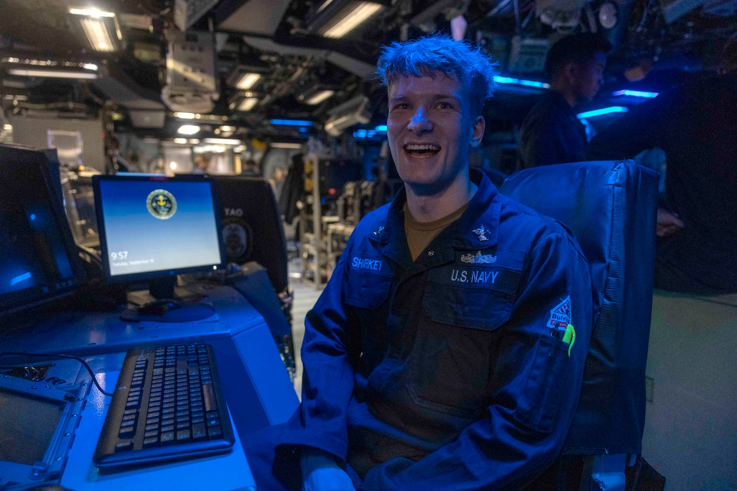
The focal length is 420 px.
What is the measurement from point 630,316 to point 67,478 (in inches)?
44.8

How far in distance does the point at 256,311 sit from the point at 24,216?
0.79 m

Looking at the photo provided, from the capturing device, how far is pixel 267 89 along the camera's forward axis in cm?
818

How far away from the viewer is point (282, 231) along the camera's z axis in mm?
2453

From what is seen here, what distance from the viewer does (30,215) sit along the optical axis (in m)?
1.32

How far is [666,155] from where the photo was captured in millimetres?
1576

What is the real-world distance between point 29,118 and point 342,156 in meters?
4.94

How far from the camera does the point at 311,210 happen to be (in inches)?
288

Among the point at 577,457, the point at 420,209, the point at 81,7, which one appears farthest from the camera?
the point at 81,7

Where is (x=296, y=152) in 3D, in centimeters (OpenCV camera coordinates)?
(-224, -290, 1297)

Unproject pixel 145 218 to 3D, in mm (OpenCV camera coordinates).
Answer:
(-864, -104, 1611)

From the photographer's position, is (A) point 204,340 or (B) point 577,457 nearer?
(B) point 577,457

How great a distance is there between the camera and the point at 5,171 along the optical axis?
126cm

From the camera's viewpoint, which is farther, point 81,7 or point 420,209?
point 81,7

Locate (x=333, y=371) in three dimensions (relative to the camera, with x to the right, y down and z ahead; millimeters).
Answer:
(-94, 342, 1127)

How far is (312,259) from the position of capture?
7.29m

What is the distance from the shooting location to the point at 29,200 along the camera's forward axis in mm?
1341

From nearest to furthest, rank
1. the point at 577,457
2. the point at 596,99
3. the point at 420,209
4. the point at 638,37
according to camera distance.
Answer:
the point at 577,457
the point at 420,209
the point at 638,37
the point at 596,99

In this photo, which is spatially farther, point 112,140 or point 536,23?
point 112,140

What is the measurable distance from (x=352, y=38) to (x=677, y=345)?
4673 mm

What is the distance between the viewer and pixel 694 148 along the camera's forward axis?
57.9 inches

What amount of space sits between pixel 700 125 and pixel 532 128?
83 cm

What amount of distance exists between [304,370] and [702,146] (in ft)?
5.06
